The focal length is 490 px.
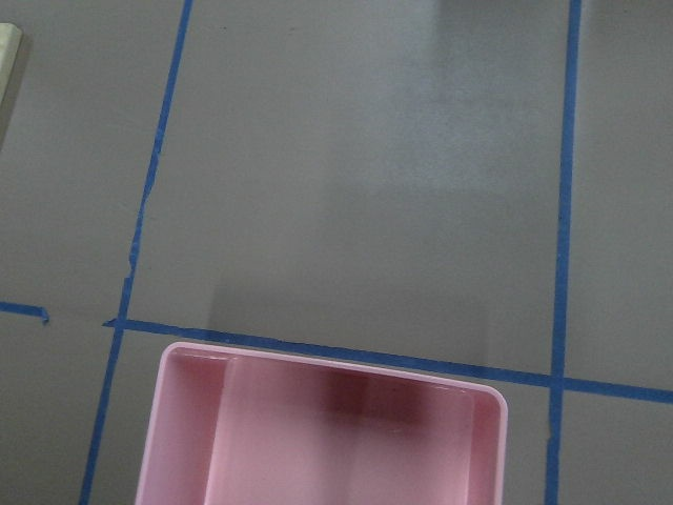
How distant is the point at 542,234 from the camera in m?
0.434

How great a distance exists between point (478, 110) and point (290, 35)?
0.706ft

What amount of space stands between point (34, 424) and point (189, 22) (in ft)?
1.479

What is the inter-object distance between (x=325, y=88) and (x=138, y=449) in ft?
1.295

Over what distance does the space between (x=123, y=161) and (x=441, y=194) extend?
334mm

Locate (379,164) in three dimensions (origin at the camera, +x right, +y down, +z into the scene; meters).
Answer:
(0.040, -0.084, 0.473)

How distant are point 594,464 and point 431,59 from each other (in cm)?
39.2

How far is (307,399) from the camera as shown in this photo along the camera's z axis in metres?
0.436

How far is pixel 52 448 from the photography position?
0.468 m

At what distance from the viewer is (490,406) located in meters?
0.345

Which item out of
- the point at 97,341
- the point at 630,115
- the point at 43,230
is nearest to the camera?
the point at 630,115

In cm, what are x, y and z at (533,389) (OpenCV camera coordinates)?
(16.5, 11.7, 41.0)

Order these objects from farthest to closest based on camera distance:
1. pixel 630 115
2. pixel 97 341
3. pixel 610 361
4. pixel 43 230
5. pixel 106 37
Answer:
pixel 106 37, pixel 43 230, pixel 97 341, pixel 630 115, pixel 610 361

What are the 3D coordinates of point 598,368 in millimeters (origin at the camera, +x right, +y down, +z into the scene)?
(218, 98, 405)

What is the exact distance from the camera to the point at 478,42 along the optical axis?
18.93 inches

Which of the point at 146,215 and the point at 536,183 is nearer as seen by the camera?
the point at 536,183

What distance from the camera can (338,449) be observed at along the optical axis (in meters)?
0.423

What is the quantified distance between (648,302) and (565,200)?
0.109m

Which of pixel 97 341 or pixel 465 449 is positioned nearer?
pixel 465 449

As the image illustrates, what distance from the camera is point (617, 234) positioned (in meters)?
0.423

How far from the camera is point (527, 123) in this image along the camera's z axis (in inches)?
17.97

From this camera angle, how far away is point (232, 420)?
1.451 ft
